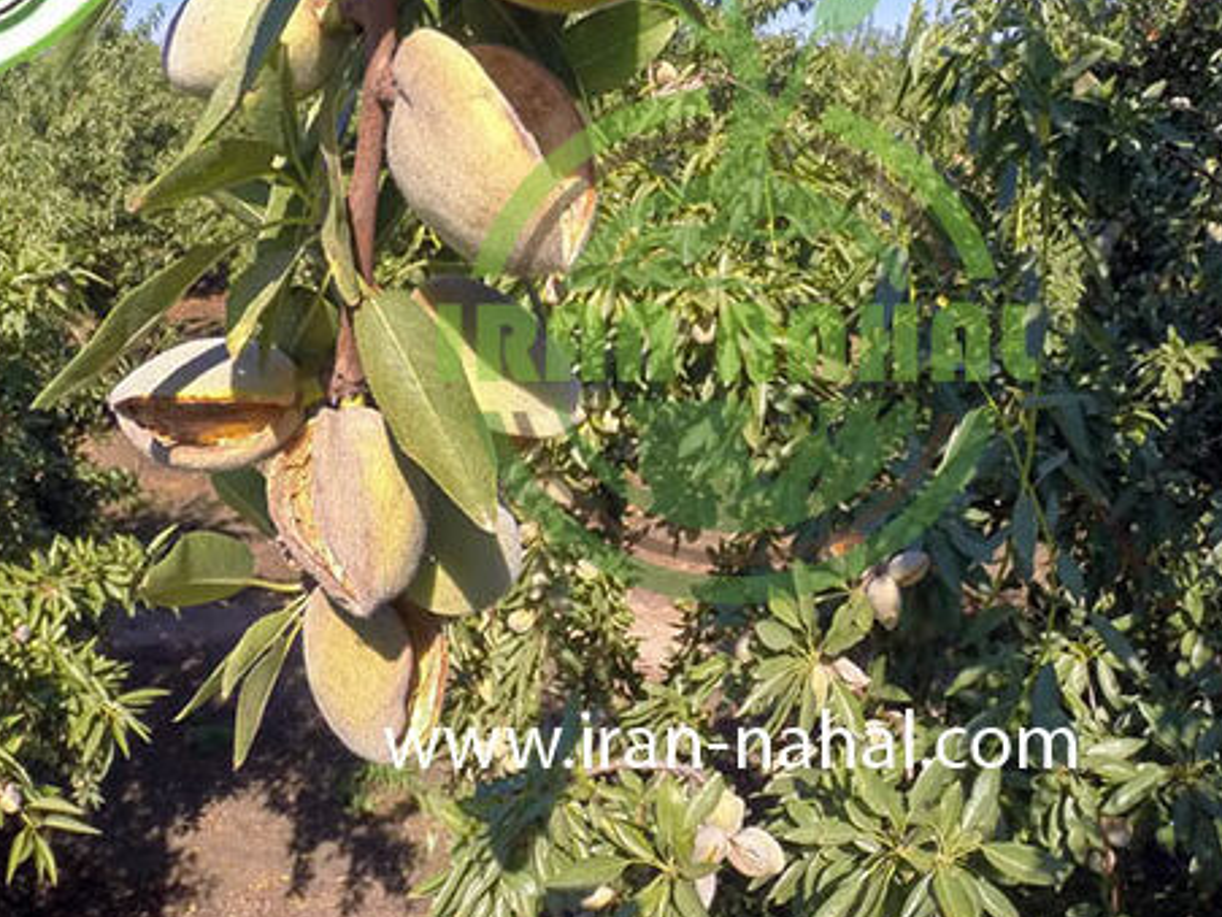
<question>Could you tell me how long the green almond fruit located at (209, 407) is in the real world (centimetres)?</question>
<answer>4.1</answer>
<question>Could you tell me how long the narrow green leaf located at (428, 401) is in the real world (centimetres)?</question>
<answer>5.0</answer>
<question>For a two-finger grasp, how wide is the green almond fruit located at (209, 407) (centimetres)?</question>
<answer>2.9</answer>
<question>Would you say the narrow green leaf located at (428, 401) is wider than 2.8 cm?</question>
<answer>Nope</answer>
